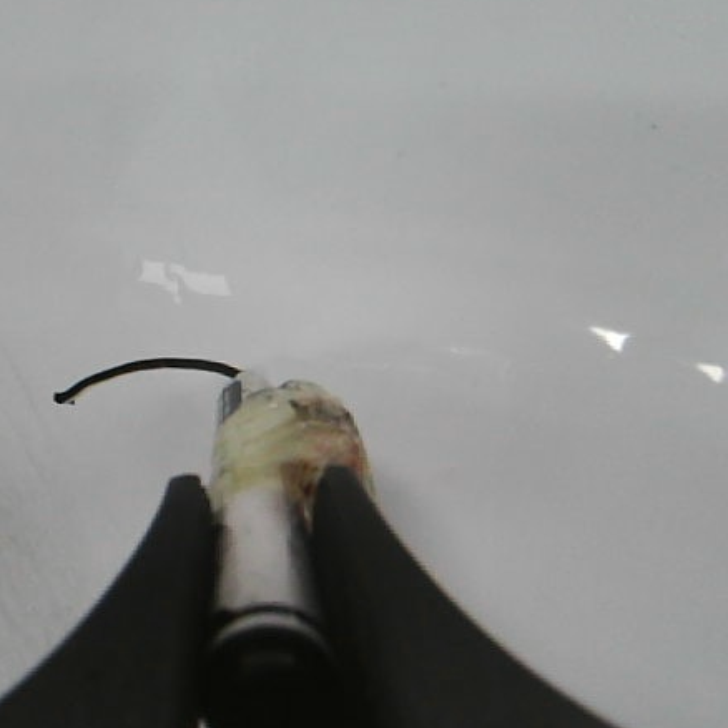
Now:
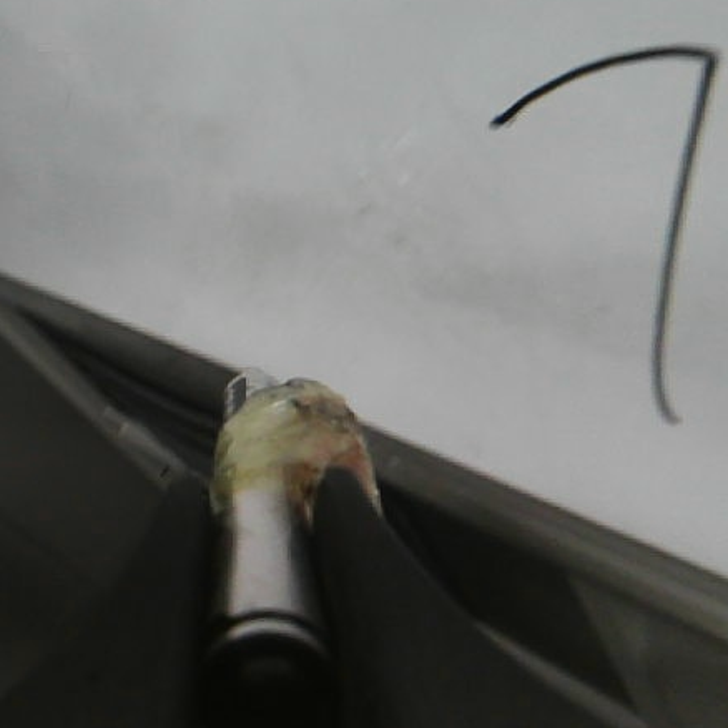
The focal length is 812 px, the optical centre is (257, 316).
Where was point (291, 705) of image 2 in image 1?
on the gripper
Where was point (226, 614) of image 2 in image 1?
on the gripper
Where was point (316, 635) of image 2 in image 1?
on the gripper
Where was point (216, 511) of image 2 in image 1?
on the gripper
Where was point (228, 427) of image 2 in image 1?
moved
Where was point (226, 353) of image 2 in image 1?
out of view
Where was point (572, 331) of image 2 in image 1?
hidden
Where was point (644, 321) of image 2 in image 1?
hidden
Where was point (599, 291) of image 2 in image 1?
hidden
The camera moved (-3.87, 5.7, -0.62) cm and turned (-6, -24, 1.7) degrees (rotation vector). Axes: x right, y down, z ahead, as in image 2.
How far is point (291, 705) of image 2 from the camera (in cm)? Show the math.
In image 1: it moves with the camera, so can't triangulate
Depth ≈ 8.1 cm
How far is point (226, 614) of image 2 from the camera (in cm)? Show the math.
In image 1: it moves with the camera, so can't triangulate
Depth ≈ 8.3 cm
